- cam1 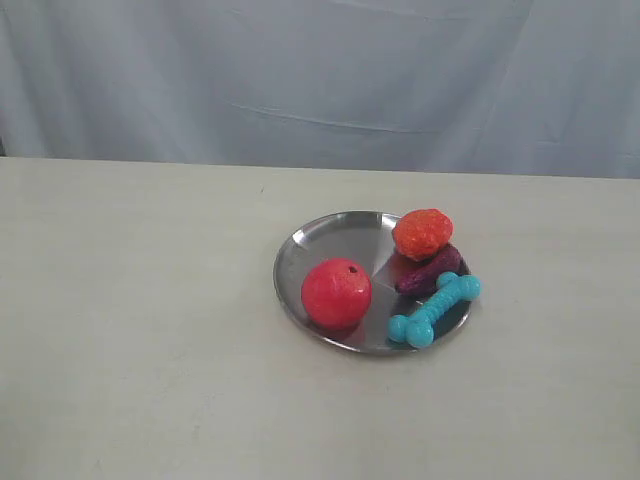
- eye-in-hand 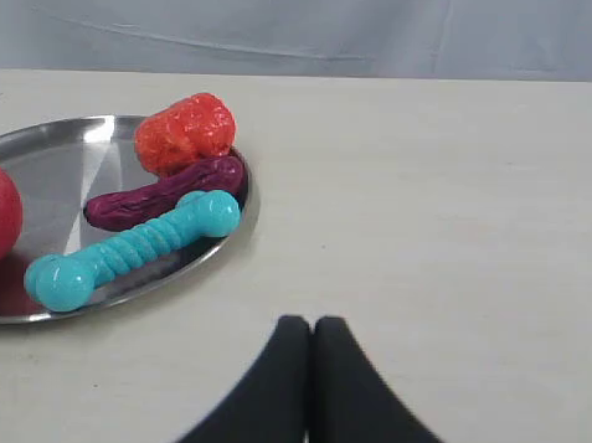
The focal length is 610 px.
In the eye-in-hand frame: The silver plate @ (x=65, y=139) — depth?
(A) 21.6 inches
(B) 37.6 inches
A
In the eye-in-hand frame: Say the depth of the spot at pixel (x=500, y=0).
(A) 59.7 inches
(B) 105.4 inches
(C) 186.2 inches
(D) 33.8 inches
D
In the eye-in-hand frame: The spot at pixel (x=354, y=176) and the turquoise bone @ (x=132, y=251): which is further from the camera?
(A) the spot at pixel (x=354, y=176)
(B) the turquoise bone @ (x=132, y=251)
A
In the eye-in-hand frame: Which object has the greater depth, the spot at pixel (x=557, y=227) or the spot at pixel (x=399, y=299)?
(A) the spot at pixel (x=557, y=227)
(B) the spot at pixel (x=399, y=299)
A
